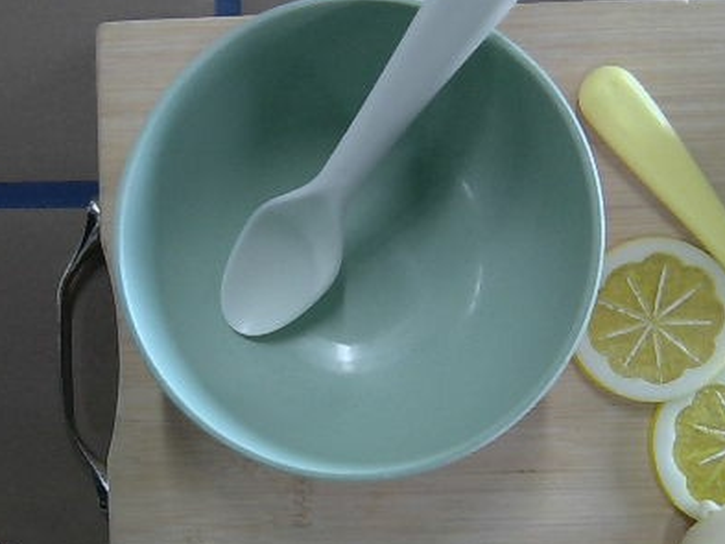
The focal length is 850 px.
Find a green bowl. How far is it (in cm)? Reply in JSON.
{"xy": [447, 327], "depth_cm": 27.8}
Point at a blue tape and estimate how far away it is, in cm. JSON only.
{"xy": [24, 194], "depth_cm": 32.9}
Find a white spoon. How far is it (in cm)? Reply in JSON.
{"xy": [286, 253], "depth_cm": 27.6}
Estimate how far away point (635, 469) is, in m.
0.308
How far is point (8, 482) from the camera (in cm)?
33.4
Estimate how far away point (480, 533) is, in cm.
31.1
